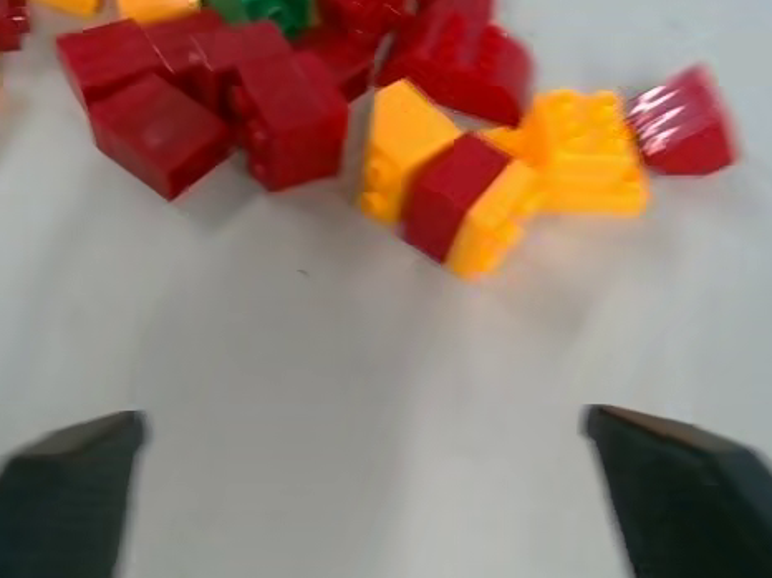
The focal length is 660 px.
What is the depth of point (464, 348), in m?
0.207
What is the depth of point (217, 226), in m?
0.219
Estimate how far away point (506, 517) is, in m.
0.185
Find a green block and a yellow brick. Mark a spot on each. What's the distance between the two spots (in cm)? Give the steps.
Green block: at (279, 5), depth ≈ 23.2 cm
Yellow brick: at (411, 130), depth ≈ 20.8 cm
Gap in the image plane ≈ 7.0 cm
Depth gap = 23.2 − 20.8 = 2.4 cm
Distance = √(gap in the image plane² + depth gap²) = √(7.0² + 2.4²) = 7.4 cm
